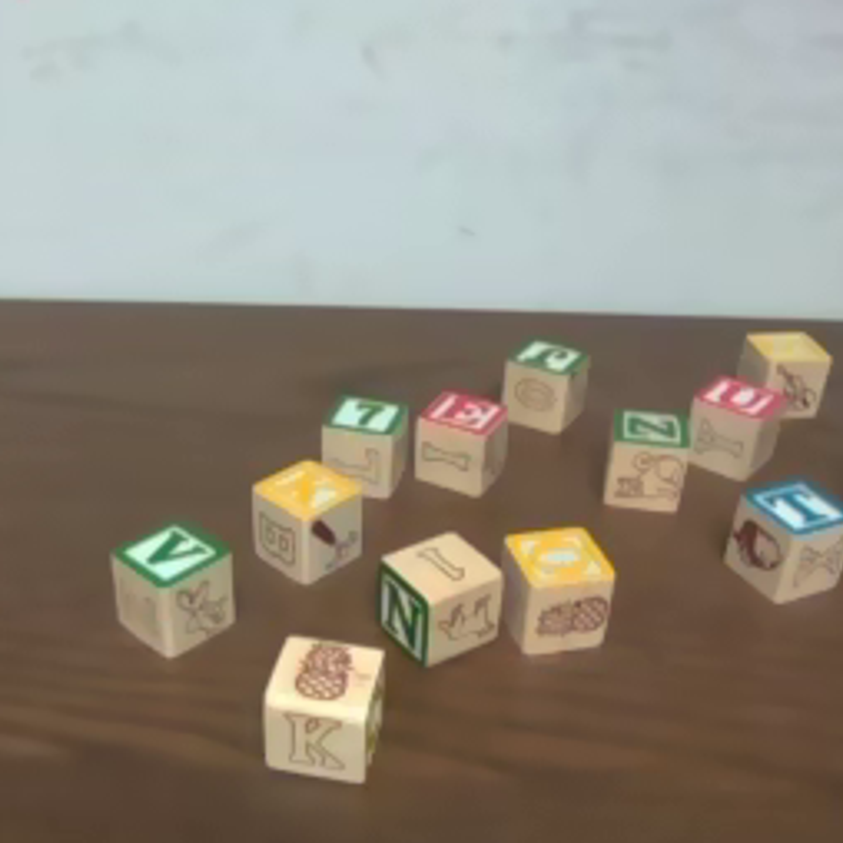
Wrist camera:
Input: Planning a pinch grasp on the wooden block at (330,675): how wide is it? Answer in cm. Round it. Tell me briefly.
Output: Maybe 3 cm.
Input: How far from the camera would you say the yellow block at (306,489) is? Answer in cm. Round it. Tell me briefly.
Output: About 40 cm.
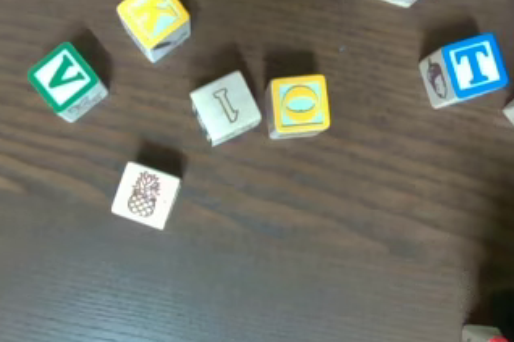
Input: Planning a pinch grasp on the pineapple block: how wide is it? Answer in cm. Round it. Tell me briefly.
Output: Maybe 3 cm.
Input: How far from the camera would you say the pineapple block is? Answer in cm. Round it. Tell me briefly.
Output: About 29 cm.
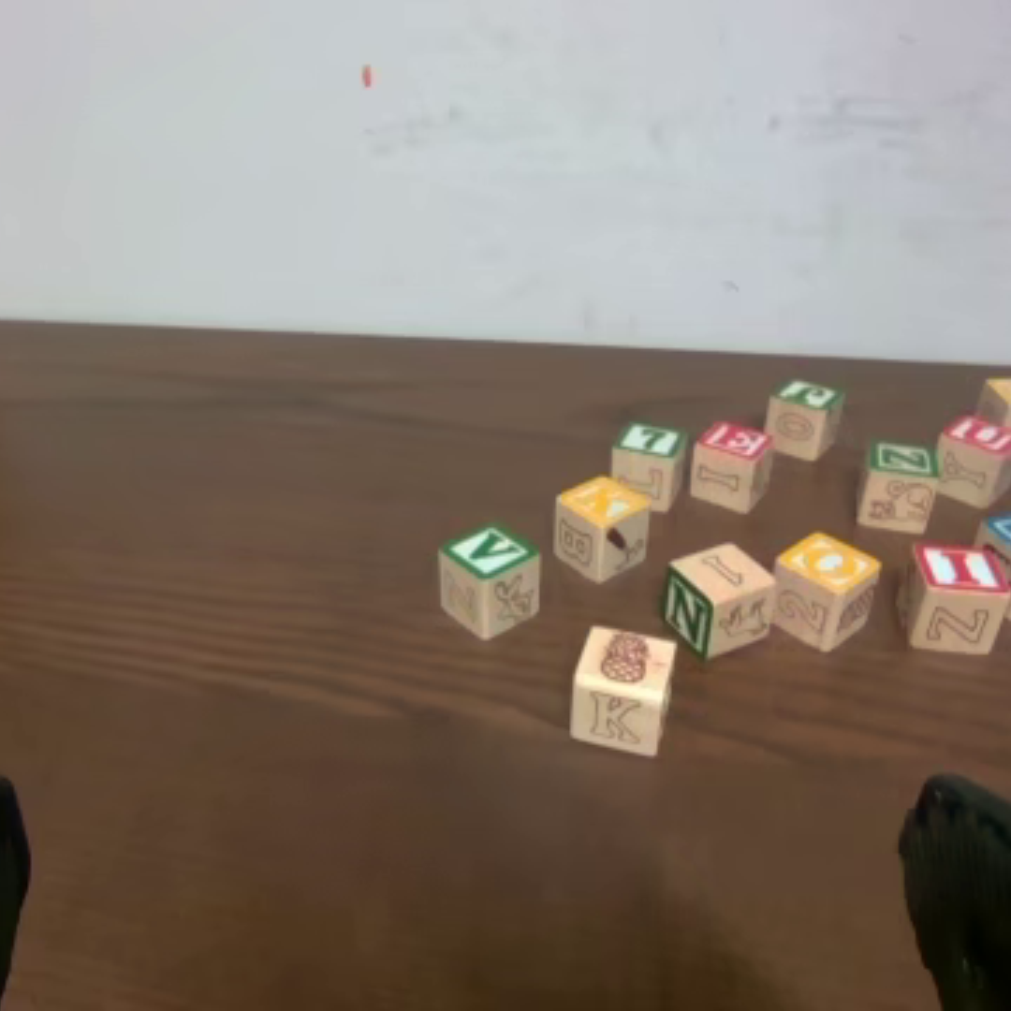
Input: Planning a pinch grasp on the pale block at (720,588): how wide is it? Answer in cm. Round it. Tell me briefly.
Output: Maybe 4 cm.
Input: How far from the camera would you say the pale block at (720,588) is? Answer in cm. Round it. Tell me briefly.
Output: About 34 cm.
